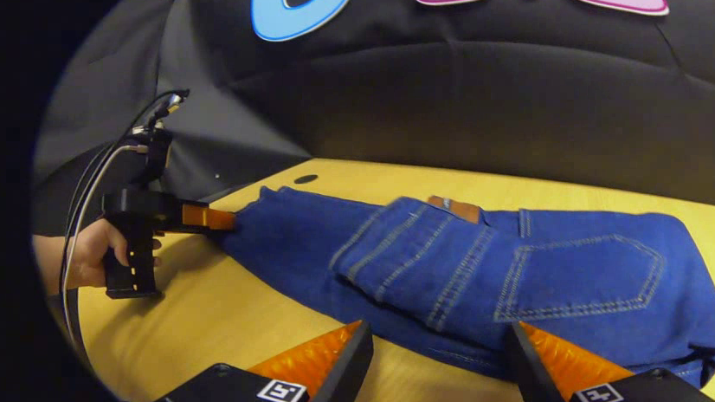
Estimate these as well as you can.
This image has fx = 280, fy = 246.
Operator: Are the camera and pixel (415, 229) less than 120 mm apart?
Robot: no
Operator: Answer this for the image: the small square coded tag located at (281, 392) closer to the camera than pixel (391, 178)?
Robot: yes
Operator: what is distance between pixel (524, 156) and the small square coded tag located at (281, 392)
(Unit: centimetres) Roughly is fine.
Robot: around 45 cm
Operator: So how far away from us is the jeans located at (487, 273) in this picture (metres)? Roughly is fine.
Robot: around 0.18 m
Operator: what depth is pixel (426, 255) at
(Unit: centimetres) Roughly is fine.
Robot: around 21 cm
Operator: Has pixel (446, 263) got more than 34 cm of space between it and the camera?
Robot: no
